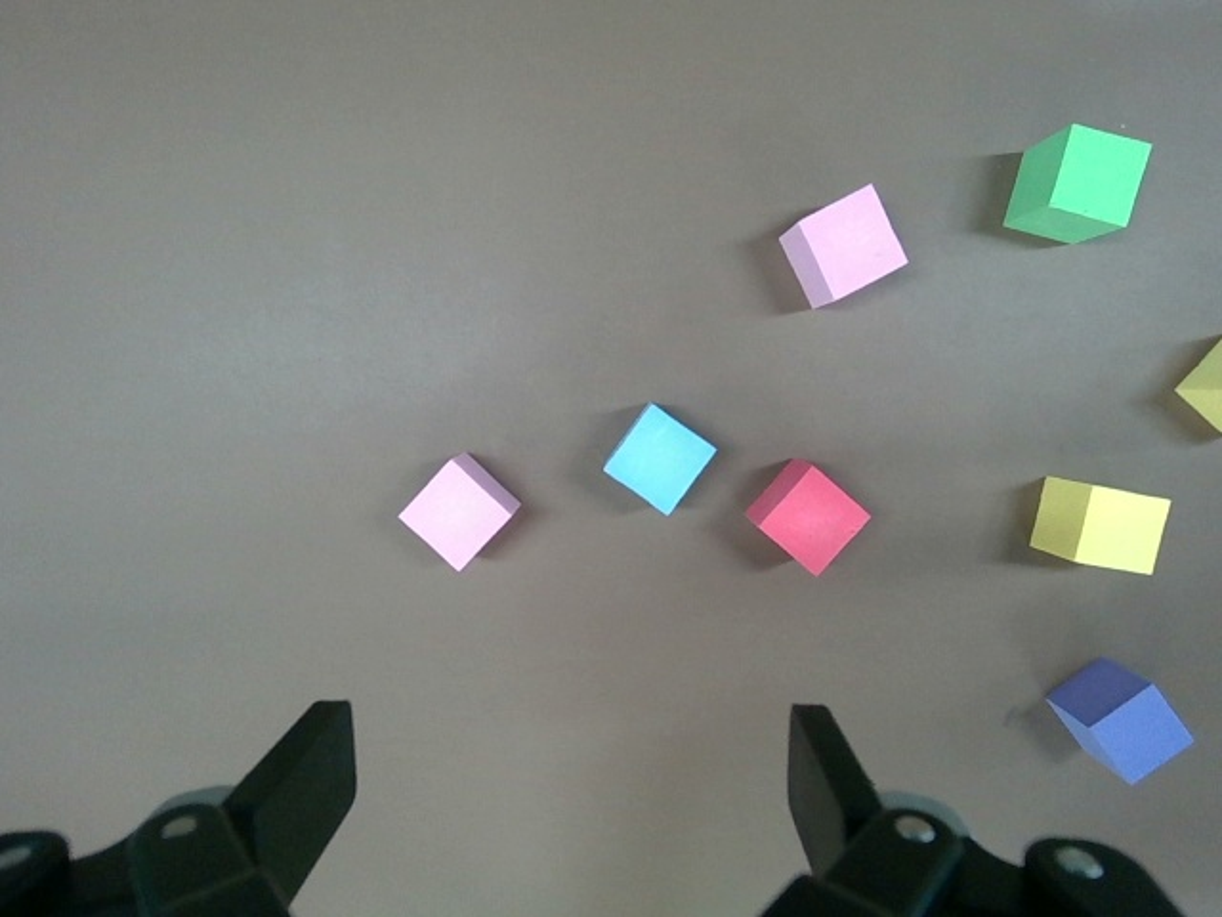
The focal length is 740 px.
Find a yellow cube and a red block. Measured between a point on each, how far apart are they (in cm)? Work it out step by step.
Yellow cube: at (1089, 524), depth: about 55.4 cm
Red block: at (799, 511), depth: about 55.5 cm
Gap in the image plane: about 22.0 cm
Depth gap = 55.5 - 55.4 = 0.1 cm
Straight-line distance = sqrt(gap in the image plane^2 + depth gap^2) = sqrt(22.0^2 + 0.1^2) = 22.0 cm
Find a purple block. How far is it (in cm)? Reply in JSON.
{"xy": [1114, 711], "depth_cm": 57.4}
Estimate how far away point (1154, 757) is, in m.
0.577
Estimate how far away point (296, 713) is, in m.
0.631
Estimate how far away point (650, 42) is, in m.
0.576
